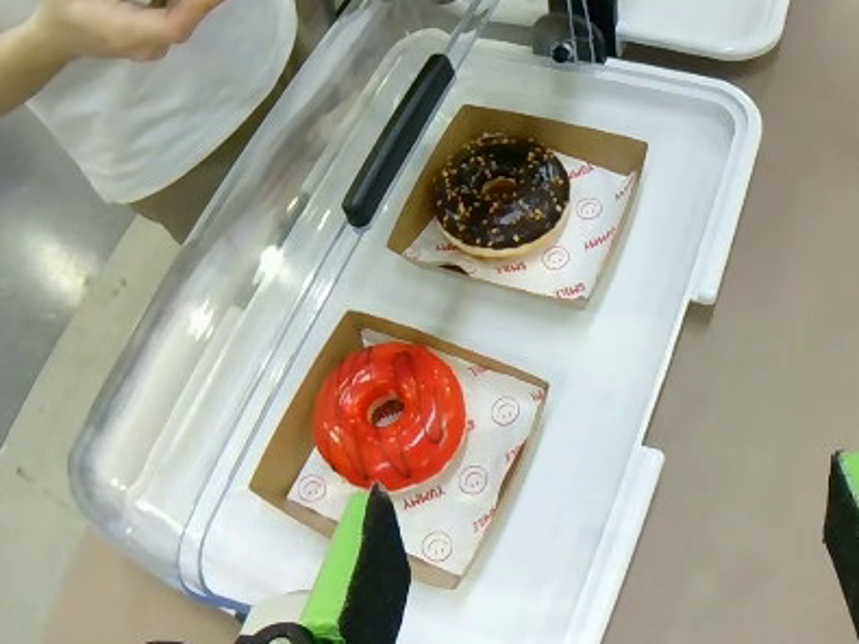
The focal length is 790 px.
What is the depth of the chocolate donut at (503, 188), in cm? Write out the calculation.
Real size ≈ 9.1 cm
Opposite edges: (433, 194), (568, 194)
Size in the image = 568 − 433 = 135 px
Distance from the camera = focal length × real size / size in the image = 790 × 9.1 / 135 = 53.3 cm
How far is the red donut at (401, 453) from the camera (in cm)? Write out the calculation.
Real size ≈ 9.1 cm
Opposite edges: (336, 471), (445, 362)
Size in the image = √((445 − 336)² + (471 − 362)²) = 154 px
Distance from the camera = focal length × real size / size in the image = 790 × 9.1 / 154 = 46.7 cm
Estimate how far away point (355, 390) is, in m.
0.45
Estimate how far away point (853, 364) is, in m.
0.47
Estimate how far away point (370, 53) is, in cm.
38.4
